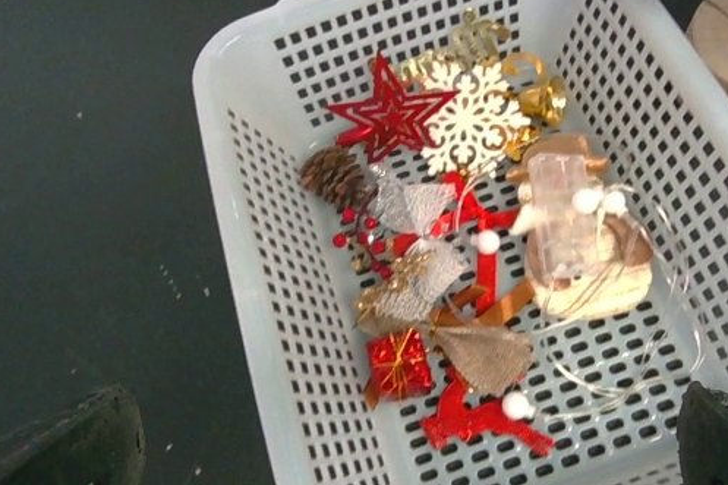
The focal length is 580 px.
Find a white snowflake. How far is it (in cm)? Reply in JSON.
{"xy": [470, 128], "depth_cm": 39.5}
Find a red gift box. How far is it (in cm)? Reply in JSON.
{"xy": [402, 375], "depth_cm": 31.7}
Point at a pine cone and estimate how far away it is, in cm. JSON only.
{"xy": [330, 172], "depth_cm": 37.6}
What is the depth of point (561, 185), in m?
0.347
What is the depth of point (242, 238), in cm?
29.4
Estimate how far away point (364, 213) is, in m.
0.384
